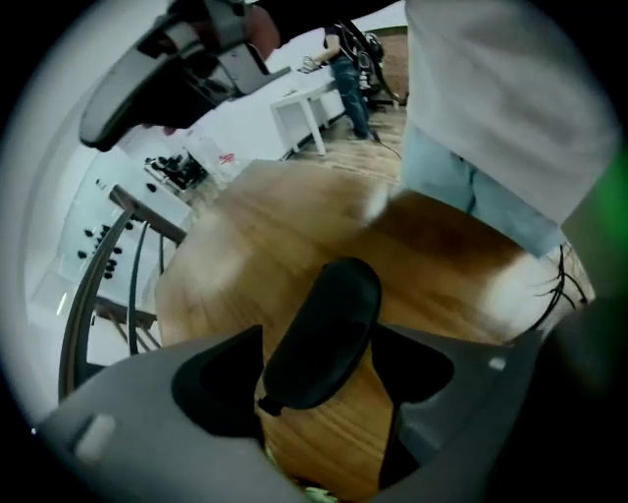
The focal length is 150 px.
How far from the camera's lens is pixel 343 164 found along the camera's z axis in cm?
143.7

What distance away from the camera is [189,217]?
101.86 inches

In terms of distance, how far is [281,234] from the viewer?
0.811ft

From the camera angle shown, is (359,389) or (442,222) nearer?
(359,389)

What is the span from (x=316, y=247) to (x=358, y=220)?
72mm

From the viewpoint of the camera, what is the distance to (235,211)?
33.7 centimetres

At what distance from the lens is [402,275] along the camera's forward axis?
6.16 inches

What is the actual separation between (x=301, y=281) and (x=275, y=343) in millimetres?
89

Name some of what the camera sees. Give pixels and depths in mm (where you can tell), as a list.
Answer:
- table (293, 227): 244 mm
- glasses case (328, 324)

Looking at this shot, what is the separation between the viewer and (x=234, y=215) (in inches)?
13.15

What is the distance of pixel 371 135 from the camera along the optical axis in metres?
1.492

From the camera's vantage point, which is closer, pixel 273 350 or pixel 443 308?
pixel 443 308

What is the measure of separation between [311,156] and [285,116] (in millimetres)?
650

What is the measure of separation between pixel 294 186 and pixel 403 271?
259 mm

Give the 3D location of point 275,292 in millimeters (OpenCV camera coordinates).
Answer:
(-59, 55, 203)

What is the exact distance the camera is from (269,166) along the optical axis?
387 millimetres

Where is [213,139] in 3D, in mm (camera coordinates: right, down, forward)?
(-1554, -1710, 1636)

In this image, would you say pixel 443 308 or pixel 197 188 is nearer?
pixel 443 308
